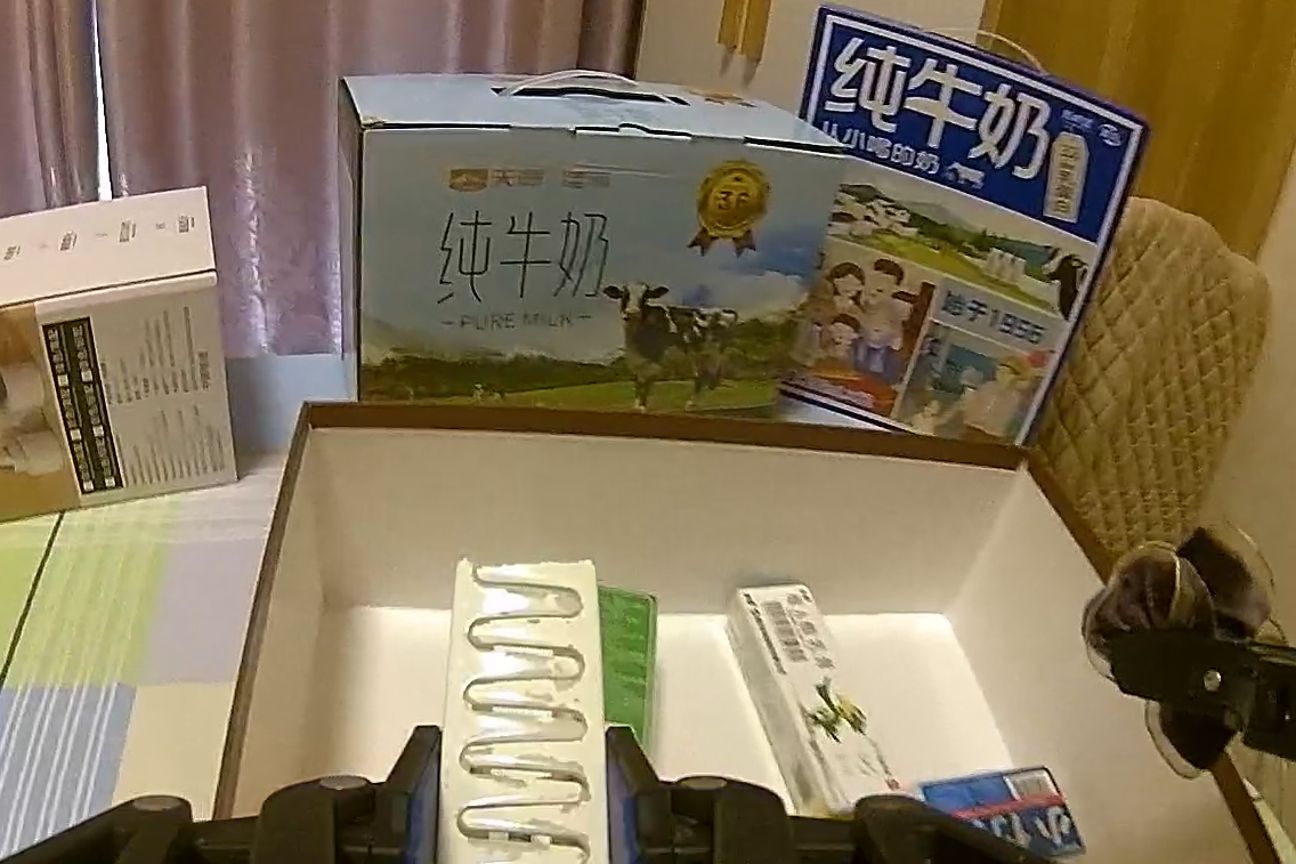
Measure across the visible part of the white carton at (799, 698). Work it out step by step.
Physical span ≈ 4.0 cm
Endpoints: (760, 717), (840, 680)
Span in the image = √((840 - 760)² + (717 - 680)²) = 88 px
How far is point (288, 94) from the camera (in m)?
1.17
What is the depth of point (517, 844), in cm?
13.0
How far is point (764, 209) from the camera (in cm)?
44.3
